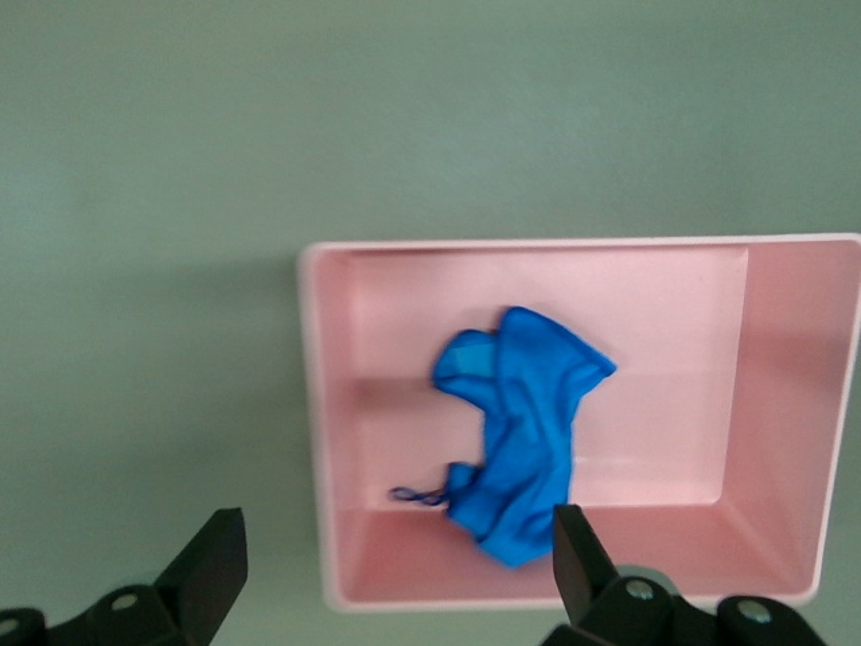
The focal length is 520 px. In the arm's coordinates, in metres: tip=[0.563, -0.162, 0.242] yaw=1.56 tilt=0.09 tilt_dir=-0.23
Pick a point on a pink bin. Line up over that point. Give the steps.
Pink bin: at (706, 444)
Going straight down, the gripper lands at: (422, 337)
Offset right in the image: about 0.229 m
Offset up in the image: about -0.093 m
Image right, in the arm's axes = (cos(yaw), sin(yaw)) = (cos(1.56), sin(1.56)) = (0.011, 1.000)
Image up, in the arm's axes = (-sin(yaw), cos(yaw)) = (-1.000, 0.011)
Move = offset right * image right + offset up * image up = 0.229 * (0.011, 1.000) + (-0.093) * (-1.000, 0.011) = (0.096, 0.228) m
Goal = tip + move = (0.563, -0.162) + (0.096, 0.228) = (0.659, 0.066) m
Length of the move = sqrt(0.096^2 + 0.228^2) = 0.247 m
Lined up already (within 0.02 m)? 0.247 >= 0.02, so no
